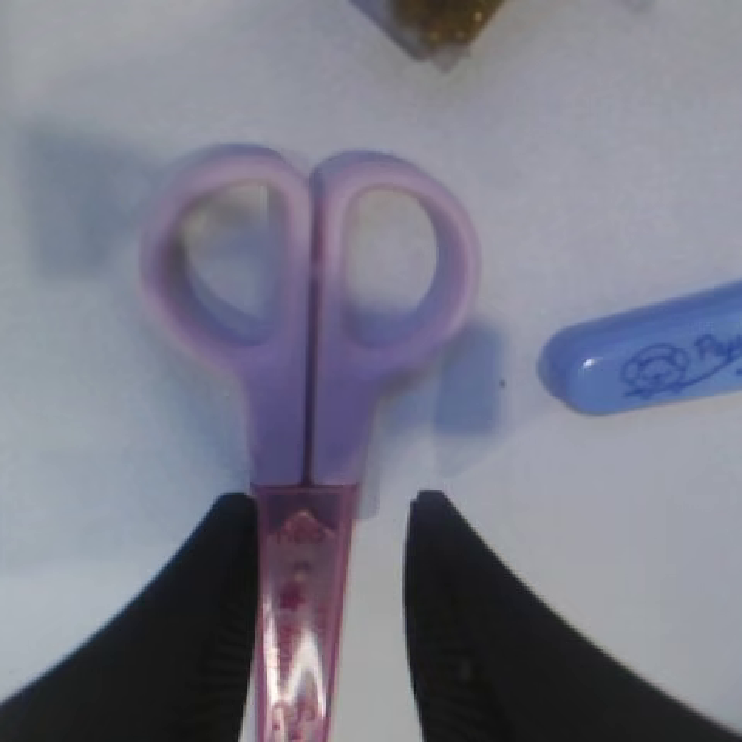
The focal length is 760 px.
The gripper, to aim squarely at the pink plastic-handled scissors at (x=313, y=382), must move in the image up.
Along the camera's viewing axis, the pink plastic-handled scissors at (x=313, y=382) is 0.13 metres out.
